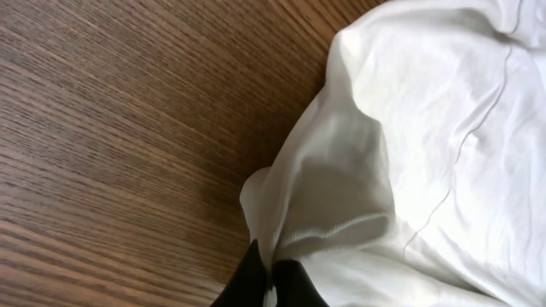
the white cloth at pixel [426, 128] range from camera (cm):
15.1
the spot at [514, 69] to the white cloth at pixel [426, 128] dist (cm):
6.5
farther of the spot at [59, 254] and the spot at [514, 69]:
spot at [514, 69]
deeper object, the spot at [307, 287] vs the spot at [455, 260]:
spot at [455, 260]
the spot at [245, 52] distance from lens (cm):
10.5
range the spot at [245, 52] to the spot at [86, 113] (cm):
6.1
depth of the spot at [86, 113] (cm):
9.6
